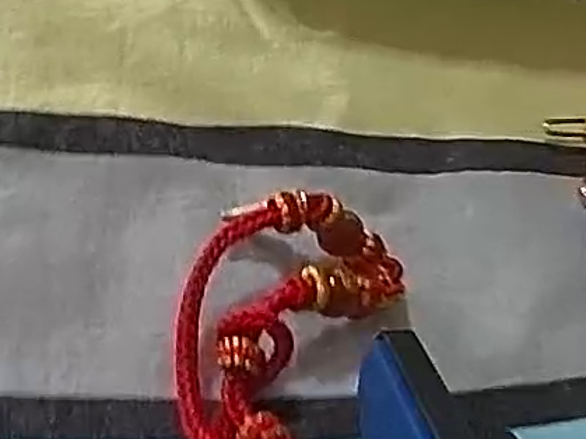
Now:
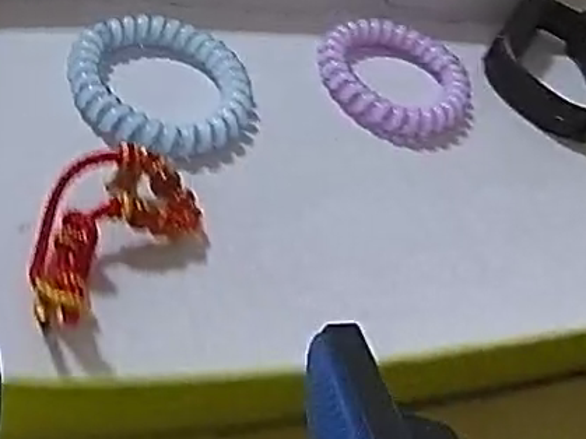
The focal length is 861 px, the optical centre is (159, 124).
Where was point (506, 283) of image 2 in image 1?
out of view
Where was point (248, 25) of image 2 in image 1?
out of view
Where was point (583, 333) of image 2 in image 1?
out of view
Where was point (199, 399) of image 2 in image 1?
out of view
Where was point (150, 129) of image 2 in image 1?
out of view
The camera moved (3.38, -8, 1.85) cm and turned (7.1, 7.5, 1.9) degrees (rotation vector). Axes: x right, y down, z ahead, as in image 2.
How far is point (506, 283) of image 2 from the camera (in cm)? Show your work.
In image 1: out of view, so can't triangulate
Depth ~ 22.8 cm
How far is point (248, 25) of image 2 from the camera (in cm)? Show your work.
In image 1: out of view, so can't triangulate
Depth ~ 28.0 cm
